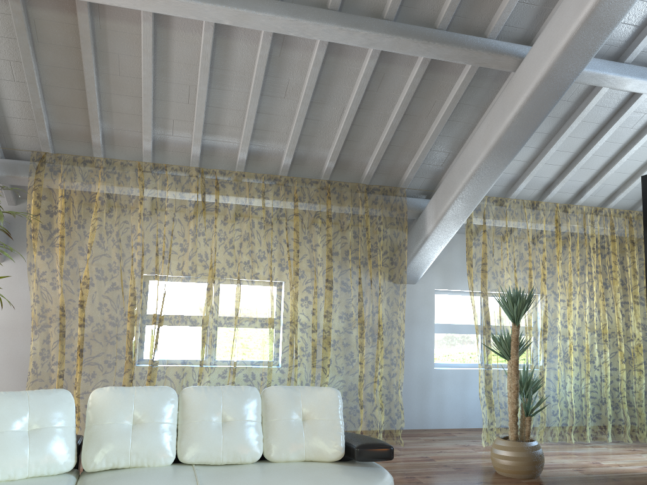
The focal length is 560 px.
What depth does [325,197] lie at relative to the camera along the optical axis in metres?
11.3

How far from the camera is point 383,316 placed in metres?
10.9

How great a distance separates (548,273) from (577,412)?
9.73ft

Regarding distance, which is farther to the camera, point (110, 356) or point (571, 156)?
point (110, 356)

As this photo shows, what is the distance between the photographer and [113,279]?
10755 mm

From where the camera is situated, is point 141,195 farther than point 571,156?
Yes

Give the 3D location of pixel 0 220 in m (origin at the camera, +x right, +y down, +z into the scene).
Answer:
(-2.00, -0.14, 3.46)

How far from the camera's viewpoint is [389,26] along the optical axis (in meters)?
4.09

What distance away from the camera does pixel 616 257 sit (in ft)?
59.2

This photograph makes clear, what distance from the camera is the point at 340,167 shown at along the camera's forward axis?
558 cm

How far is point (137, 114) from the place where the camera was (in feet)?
15.7

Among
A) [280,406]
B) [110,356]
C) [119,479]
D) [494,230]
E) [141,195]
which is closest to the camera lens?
[119,479]

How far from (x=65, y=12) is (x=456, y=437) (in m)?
5.32

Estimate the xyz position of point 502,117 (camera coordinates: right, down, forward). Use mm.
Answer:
(1439, -1003, 4502)

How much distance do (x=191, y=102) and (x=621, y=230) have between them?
11365mm

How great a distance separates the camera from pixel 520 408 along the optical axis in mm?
10582

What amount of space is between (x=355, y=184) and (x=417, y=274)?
5.34m

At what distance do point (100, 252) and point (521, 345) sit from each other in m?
8.57

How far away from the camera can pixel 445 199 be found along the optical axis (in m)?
5.36

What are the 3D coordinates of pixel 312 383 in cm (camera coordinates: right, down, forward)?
(-27, 346, 1378)

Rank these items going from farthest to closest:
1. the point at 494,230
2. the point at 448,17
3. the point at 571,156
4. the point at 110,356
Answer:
the point at 494,230 → the point at 110,356 → the point at 571,156 → the point at 448,17

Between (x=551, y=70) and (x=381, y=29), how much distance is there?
126cm

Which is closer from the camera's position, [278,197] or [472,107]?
[472,107]
